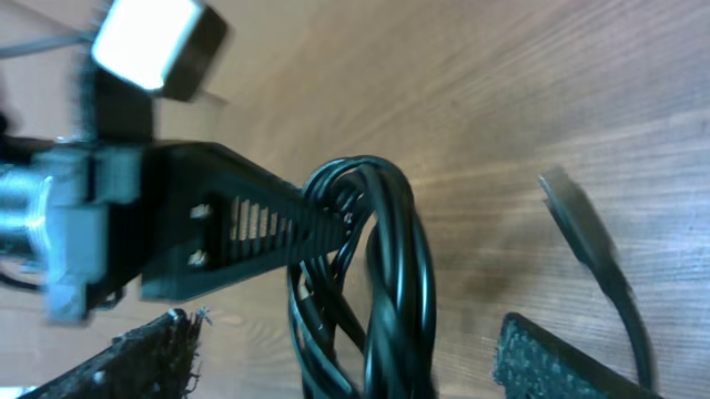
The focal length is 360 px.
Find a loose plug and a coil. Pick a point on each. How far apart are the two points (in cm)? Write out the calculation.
Loose plug: pixel (571, 205), depth ≈ 22.4 cm
Coil: pixel (391, 266), depth ≈ 10.2 cm
Difference across the image ≈ 12.8 cm
Depth difference = 22.4 - 10.2 = 12.2 cm
Total distance = √(difference across the image² + depth difference²) = √(12.8² + 12.2²) = 17.7 cm
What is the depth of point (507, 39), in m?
0.299
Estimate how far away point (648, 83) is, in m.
0.209
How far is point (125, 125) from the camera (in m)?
0.148
